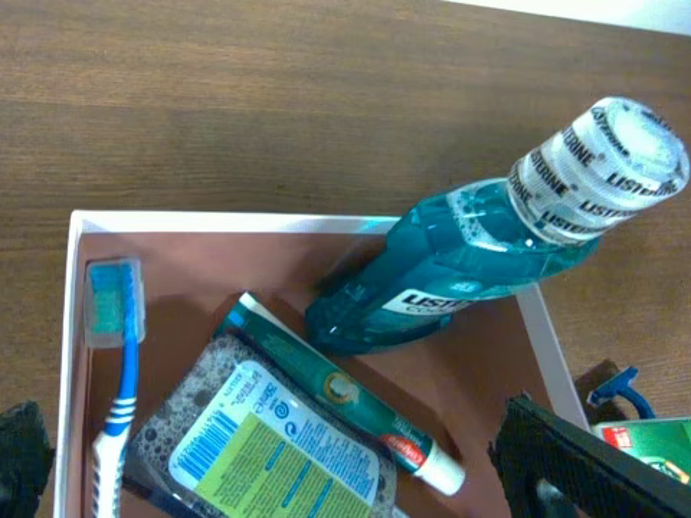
Sweeping left in the camera image, does the gripper travel toward or away from the listerine mouthwash bottle seen at (507, 230)?
=> away from
If a curtain were drawn across the photo starting from the right edge, would the listerine mouthwash bottle seen at (507, 230) be hidden before the centre is?
=> yes
